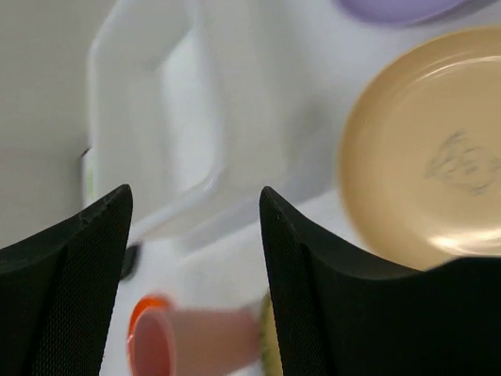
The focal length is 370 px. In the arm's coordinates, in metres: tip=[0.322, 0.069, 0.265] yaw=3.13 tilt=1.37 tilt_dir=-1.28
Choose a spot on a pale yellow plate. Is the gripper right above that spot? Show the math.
Pale yellow plate: at (422, 146)
Where the gripper would land: (457, 233)
Error right in the image ~ -0.011 m
Error up in the image ~ 0.072 m
Image right, in the arm's axes = (cos(yaw), sin(yaw)) = (cos(3.13), sin(3.13)) = (-1.000, 0.012)
Image up, in the arm's axes = (-sin(yaw), cos(yaw)) = (-0.012, -1.000)
Move = error right * image right + error up * image up = -0.011 * (-1.000, 0.012) + 0.072 * (-0.012, -1.000) = (0.010, -0.072) m
Goal = tip + move = (0.322, 0.069) + (0.010, -0.072) = (0.332, -0.003) m
Distance to move = sqrt(0.010**2 + (-0.072)**2) = 0.073 m
Lined up (within 0.02 m)? 0.073 >= 0.02, so no
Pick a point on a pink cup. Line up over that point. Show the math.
Pink cup: at (176, 342)
Where the gripper would land: (457, 233)
Error right in the image ~ -0.212 m
Error up in the image ~ -0.089 m
Image right, in the arm's axes = (cos(yaw), sin(yaw)) = (cos(3.13), sin(3.13)) = (-1.000, 0.012)
Image up, in the arm's axes = (-sin(yaw), cos(yaw)) = (-0.012, -1.000)
Move = error right * image right + error up * image up = -0.212 * (-1.000, 0.012) + (-0.089) * (-0.012, -1.000) = (0.213, 0.086) m
Goal = tip + move = (0.322, 0.069) + (0.213, 0.086) = (0.535, 0.155) m
Distance to move = sqrt(0.213**2 + 0.086**2) = 0.230 m
Lined up before moving (within 0.02 m)? 0.230 >= 0.02, so no
